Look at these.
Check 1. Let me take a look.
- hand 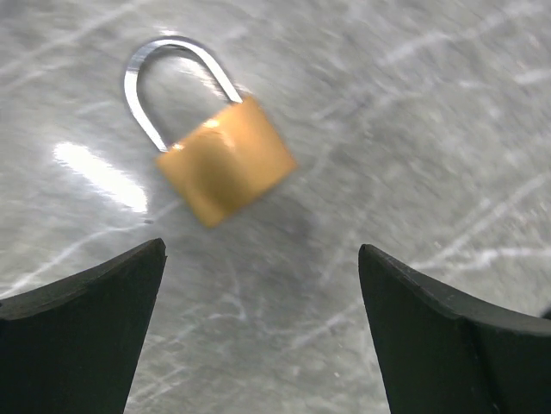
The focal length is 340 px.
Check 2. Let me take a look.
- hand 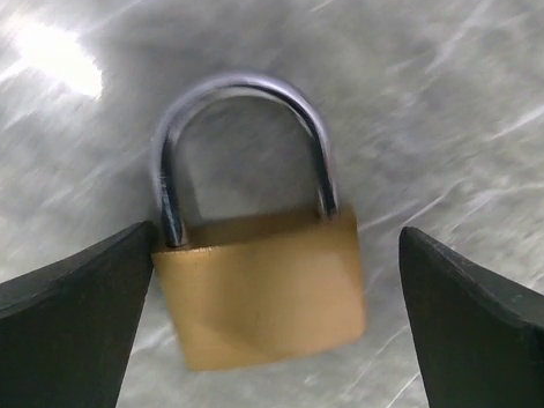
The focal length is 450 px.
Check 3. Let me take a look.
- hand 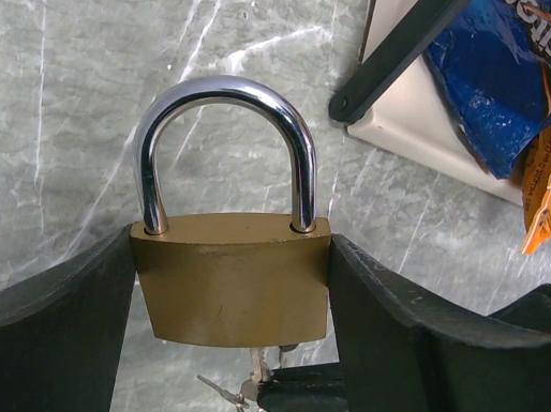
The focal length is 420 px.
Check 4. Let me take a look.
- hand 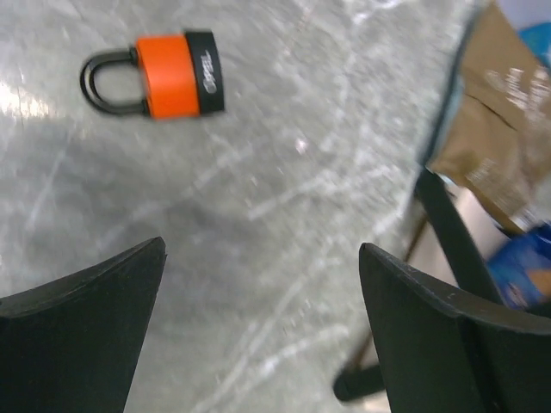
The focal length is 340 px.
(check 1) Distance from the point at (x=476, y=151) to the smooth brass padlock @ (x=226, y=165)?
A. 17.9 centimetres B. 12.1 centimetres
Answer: A
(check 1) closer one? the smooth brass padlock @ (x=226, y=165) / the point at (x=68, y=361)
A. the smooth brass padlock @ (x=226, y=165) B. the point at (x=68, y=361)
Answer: B
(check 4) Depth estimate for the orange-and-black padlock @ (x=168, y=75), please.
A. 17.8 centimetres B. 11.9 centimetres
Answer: A
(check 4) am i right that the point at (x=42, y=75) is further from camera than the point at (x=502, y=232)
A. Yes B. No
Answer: B
